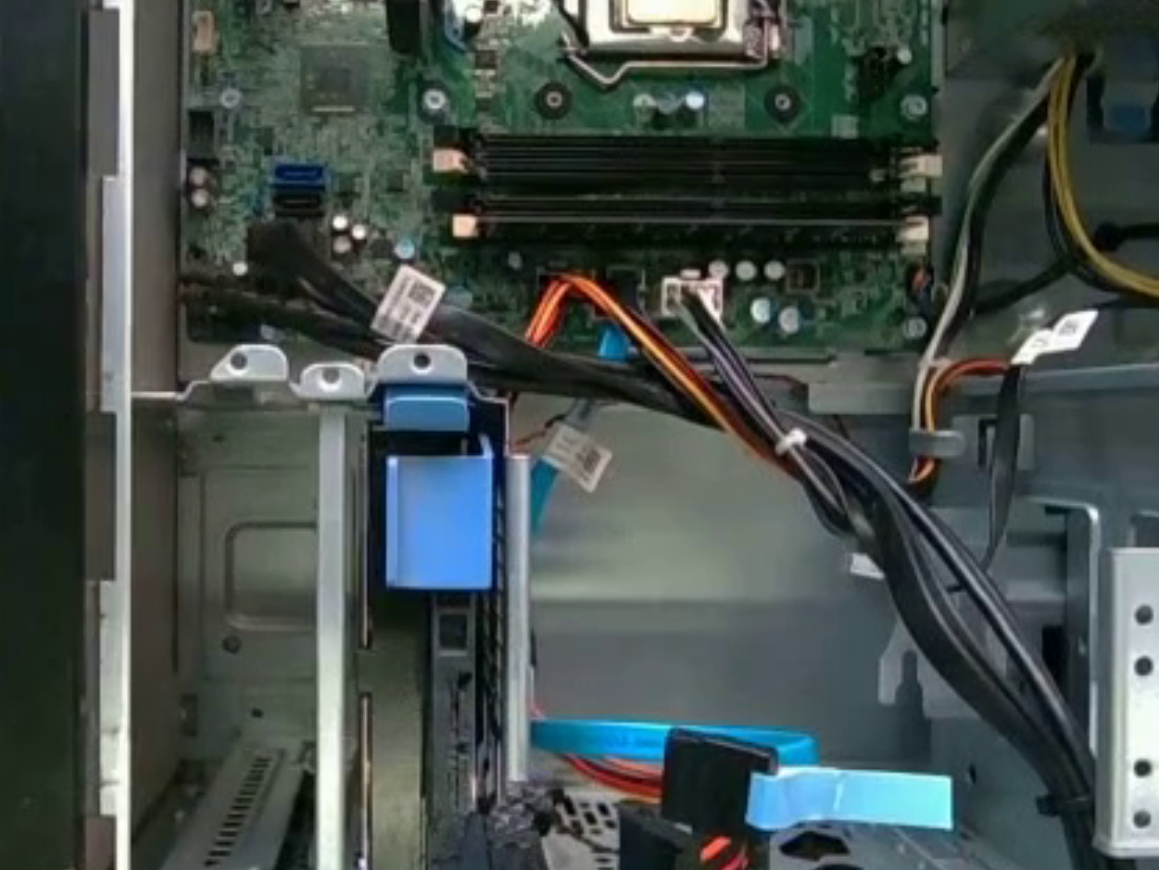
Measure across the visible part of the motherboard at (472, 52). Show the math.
Real size ≈ 24.5 cm
Edge pixels: (190, 52), (932, 52)
Apparent size = 932 - 190 = 742 px
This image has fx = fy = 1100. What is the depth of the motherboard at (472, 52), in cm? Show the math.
Depth = focal length × real size / apparent size = 1100 × 24.5 / 742 = 36.3 cm
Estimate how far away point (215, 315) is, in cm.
34.8
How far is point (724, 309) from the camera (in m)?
0.360
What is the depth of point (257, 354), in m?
0.217
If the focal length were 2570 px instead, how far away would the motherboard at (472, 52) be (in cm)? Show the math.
Depth = focal length × real size / apparent size = 2570 × 24.5 / 742 = 84.9 cm
